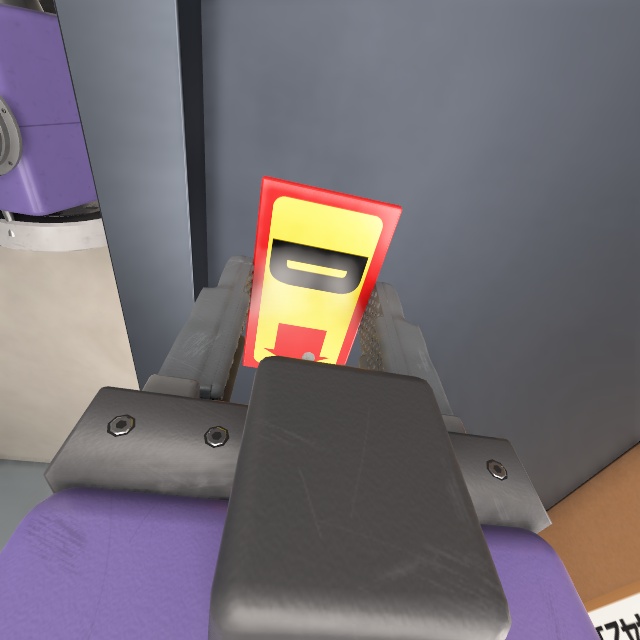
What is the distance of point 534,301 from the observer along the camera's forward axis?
37.7cm

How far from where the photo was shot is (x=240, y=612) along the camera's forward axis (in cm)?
3.0

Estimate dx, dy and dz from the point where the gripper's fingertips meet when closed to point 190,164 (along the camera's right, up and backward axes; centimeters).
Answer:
(-9.2, 10.4, -9.0)

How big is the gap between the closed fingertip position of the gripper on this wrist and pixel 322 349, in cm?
3.2

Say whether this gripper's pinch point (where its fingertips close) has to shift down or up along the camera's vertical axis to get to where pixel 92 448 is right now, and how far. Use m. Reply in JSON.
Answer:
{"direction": "down", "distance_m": 0.035}

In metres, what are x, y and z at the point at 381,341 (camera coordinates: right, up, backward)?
(0.022, -0.008, -0.121)

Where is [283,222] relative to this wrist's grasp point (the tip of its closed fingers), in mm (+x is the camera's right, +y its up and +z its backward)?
(-10, 27, 26)

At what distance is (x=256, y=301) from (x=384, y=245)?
2.48 inches

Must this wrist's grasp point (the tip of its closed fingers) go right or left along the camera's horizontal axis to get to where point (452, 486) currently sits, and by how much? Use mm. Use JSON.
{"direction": "right", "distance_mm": 22}

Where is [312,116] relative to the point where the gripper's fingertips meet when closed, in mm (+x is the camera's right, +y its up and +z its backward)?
(-1, 151, -108)

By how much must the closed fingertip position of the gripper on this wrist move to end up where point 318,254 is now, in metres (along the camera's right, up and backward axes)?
(0.004, 0.016, 0.017)

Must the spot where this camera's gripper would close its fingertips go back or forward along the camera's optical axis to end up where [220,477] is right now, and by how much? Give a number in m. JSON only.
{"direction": "back", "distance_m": 0.098}

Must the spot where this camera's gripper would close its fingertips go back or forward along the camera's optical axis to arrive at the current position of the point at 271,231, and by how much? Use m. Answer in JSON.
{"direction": "back", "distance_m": 0.023}

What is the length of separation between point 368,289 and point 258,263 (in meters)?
0.050

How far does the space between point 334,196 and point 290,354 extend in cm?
8.5

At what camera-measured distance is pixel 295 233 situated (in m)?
0.135

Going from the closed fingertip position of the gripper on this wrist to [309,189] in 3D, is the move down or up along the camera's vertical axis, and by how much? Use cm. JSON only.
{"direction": "up", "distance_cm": 3.7}

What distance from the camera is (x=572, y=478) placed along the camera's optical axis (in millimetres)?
624

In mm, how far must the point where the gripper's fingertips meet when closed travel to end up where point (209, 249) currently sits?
216

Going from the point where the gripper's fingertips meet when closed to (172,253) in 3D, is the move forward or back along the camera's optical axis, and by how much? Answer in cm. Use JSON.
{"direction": "forward", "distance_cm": 12.6}
